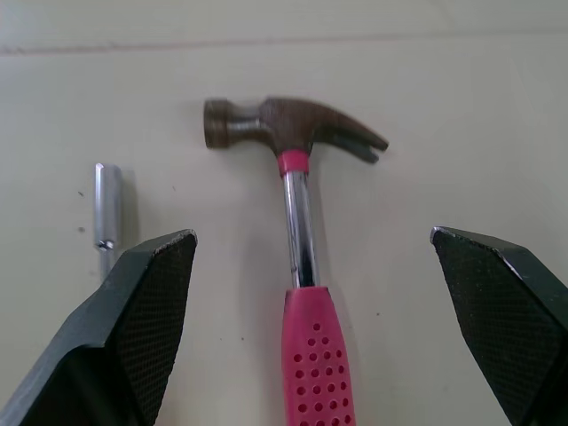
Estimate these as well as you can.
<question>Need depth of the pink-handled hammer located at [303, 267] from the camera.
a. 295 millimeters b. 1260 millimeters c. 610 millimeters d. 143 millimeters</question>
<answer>d</answer>
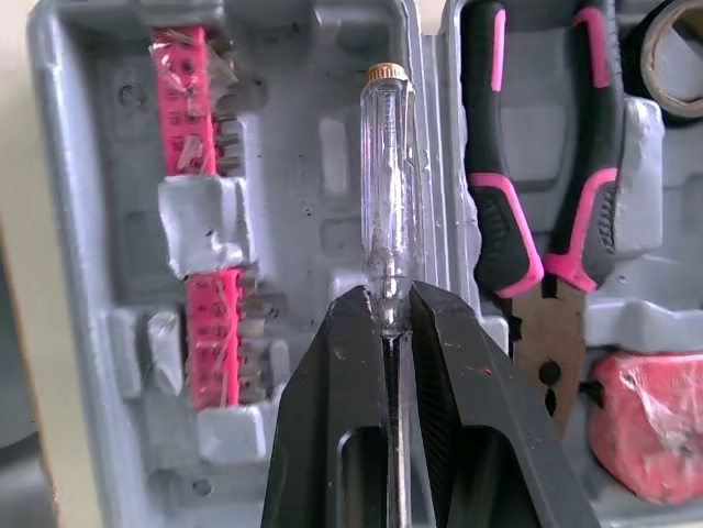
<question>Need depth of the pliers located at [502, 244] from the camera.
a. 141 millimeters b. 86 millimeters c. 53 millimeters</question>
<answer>a</answer>
